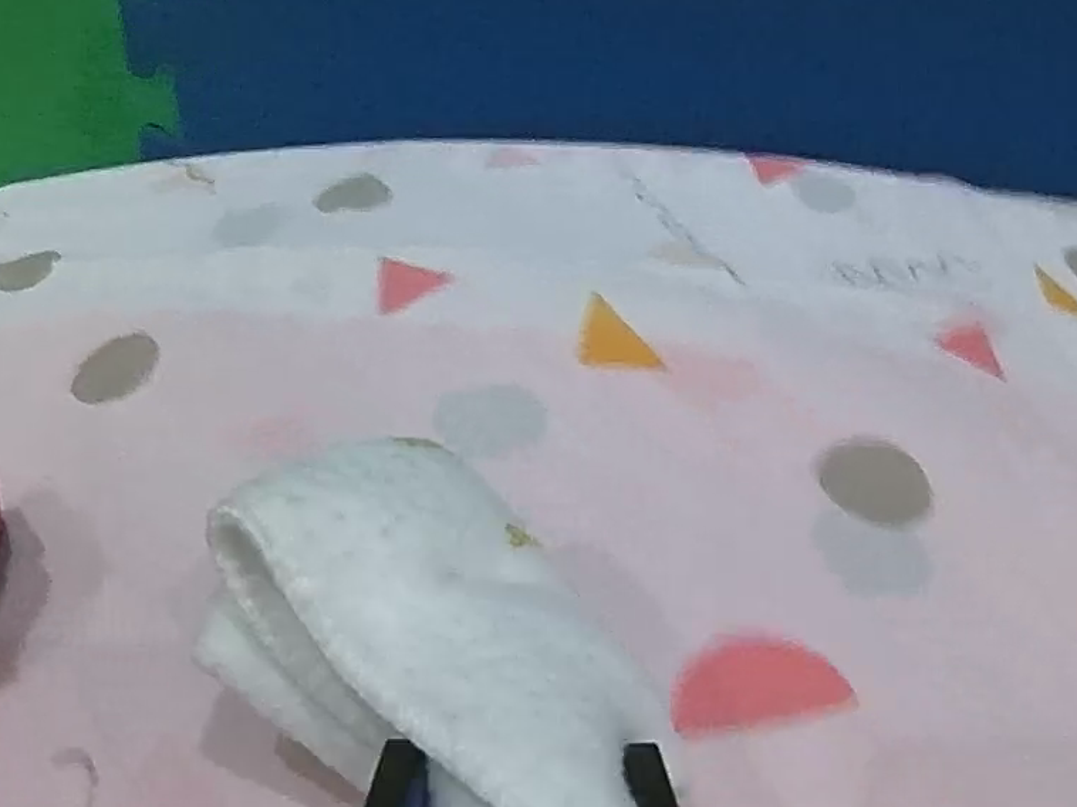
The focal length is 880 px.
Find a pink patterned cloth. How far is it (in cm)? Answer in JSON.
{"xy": [1018, 573], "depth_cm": 18.5}
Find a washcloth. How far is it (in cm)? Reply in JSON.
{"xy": [387, 600], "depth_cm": 11.3}
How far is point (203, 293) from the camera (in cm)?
27.6
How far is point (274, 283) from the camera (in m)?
0.278
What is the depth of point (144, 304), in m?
0.274
